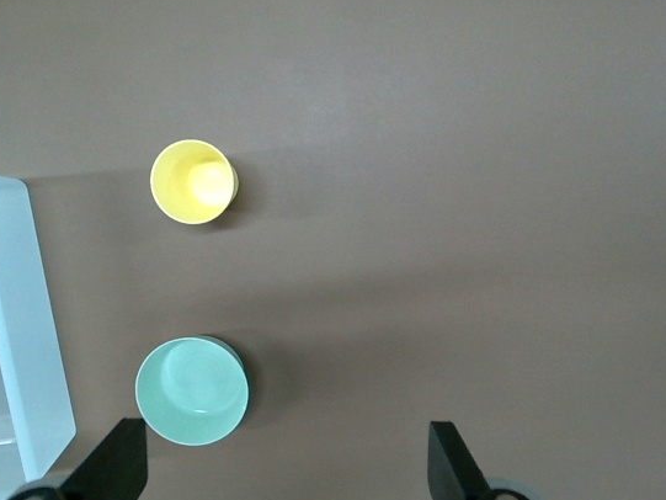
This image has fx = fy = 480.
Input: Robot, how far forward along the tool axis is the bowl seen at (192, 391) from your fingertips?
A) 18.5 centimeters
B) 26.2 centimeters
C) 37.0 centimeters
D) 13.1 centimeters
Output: C
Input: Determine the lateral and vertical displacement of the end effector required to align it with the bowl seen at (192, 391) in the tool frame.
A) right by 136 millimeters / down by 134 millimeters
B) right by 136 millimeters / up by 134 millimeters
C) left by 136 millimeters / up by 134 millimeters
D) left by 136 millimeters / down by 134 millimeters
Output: D
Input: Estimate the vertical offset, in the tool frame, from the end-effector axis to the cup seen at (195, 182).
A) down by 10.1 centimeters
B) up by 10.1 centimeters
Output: B
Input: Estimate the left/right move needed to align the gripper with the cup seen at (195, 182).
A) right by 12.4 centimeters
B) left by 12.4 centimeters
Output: B
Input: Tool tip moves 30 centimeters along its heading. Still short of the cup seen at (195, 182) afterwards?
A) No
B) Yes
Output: B
